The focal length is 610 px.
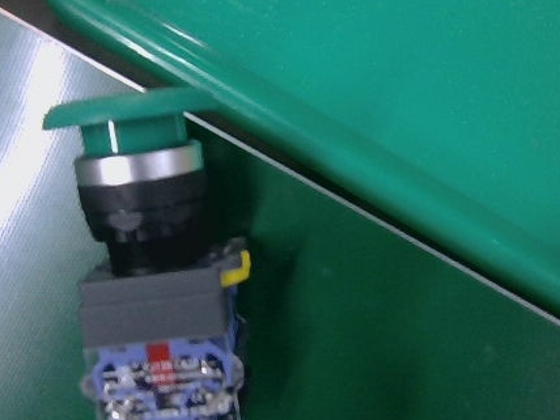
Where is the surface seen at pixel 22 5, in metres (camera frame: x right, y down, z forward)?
(-0.094, -0.074, 0.222)

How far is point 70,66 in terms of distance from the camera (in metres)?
0.15

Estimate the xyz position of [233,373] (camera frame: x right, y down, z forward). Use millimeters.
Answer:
(-9, 32, 117)

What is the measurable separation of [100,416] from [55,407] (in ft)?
0.14

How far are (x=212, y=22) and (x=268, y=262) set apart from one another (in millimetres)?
105

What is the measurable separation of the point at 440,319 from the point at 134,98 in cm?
9.3

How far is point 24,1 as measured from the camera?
0.727 feet

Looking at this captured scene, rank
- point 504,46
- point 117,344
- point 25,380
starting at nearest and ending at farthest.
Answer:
point 117,344
point 25,380
point 504,46

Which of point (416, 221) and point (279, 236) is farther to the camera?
point (416, 221)

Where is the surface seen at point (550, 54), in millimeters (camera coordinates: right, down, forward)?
(93, -53, 220)

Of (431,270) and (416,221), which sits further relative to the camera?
(416,221)

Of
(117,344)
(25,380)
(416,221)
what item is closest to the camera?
(117,344)

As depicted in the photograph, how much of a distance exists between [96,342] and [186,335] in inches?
0.71

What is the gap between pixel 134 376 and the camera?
0.12 meters

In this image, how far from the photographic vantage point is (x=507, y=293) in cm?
15.6

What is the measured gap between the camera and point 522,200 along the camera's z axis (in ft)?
0.72

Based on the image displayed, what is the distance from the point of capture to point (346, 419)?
0.506 feet

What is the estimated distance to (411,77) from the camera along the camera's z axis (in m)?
0.22

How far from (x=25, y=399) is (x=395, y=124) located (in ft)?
0.49

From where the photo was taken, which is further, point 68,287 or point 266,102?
point 266,102

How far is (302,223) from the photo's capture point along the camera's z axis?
6.09 inches

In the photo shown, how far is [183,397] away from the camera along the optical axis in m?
0.12

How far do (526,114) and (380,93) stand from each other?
0.05 meters
